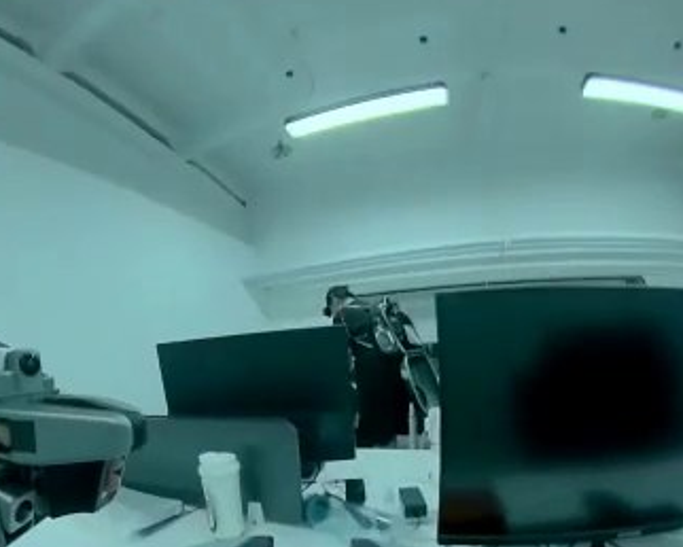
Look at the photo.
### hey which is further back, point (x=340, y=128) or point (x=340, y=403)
Point (x=340, y=128)

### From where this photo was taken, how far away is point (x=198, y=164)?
3.39 meters

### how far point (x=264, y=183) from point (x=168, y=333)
2.45 meters

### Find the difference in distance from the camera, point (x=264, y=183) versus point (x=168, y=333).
1.80 meters

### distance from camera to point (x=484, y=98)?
2.75 meters

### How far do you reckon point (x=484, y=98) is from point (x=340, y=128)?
1.38 meters

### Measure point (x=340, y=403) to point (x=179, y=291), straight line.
2.30 meters

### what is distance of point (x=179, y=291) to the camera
2.61 meters

